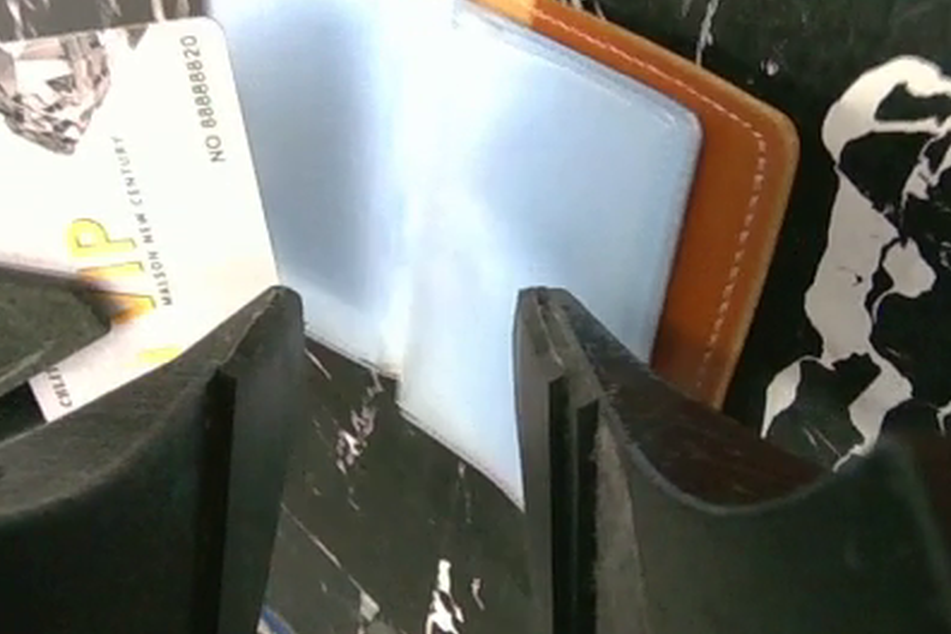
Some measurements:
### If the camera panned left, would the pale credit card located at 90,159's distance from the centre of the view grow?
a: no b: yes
a

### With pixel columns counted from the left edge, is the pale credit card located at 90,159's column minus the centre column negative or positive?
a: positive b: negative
b

